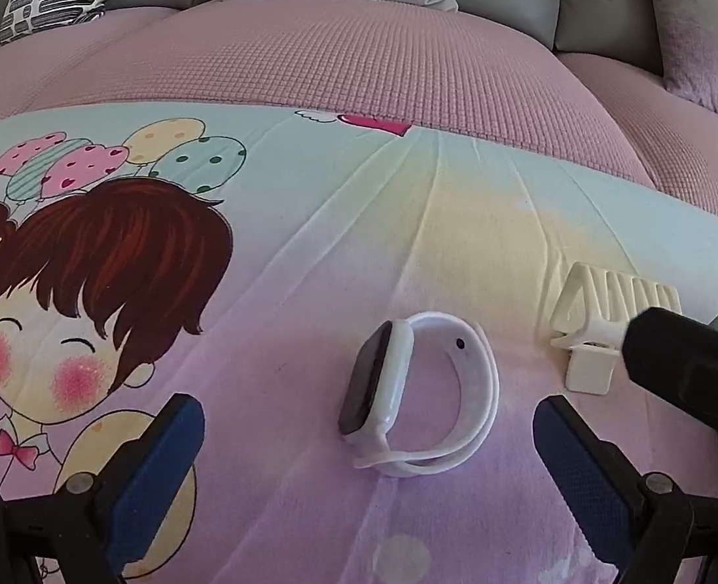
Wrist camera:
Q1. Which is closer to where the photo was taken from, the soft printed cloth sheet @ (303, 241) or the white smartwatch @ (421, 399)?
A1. white smartwatch

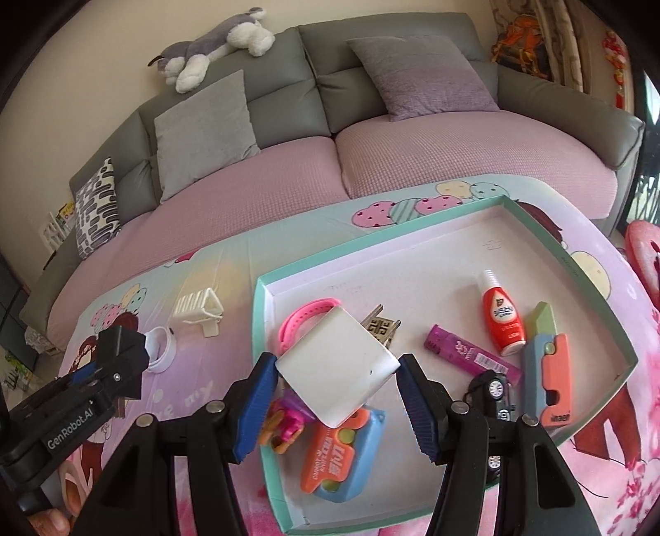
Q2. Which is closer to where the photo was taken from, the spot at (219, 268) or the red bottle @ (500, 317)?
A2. red bottle @ (500, 317)

